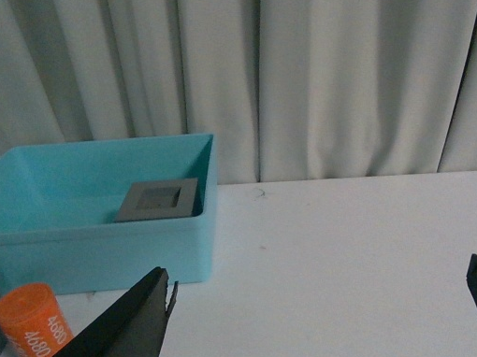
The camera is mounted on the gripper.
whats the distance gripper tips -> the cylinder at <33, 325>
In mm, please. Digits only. 332
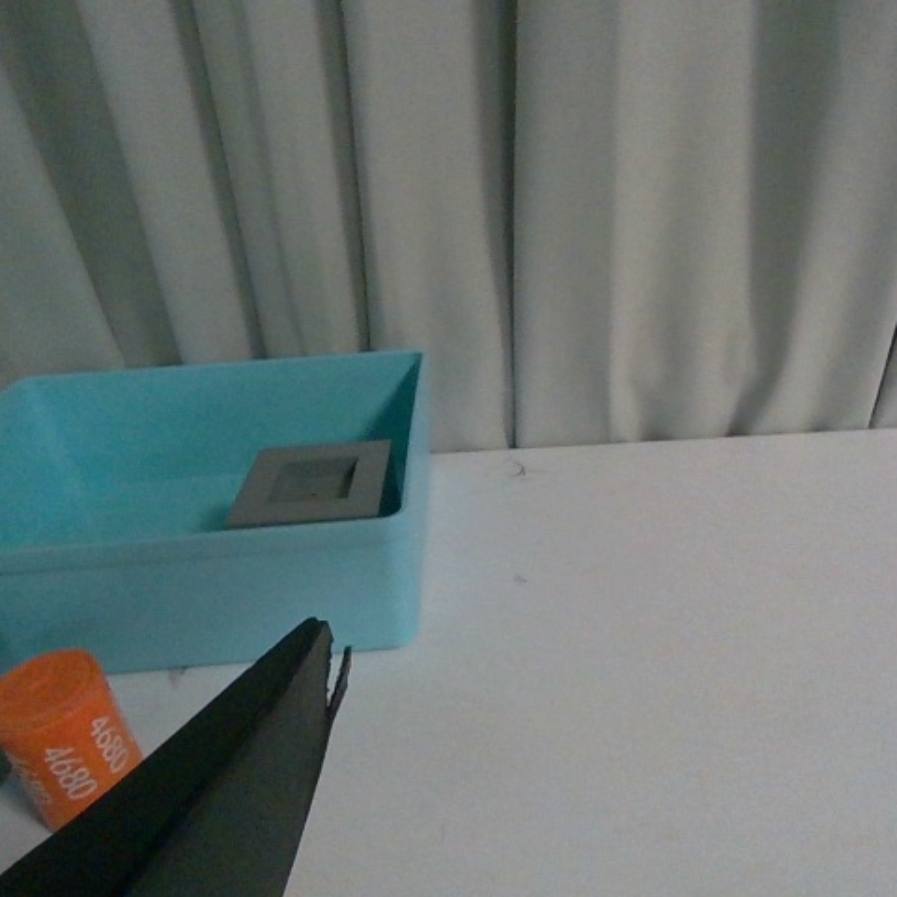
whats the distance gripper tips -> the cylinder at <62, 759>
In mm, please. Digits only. 341
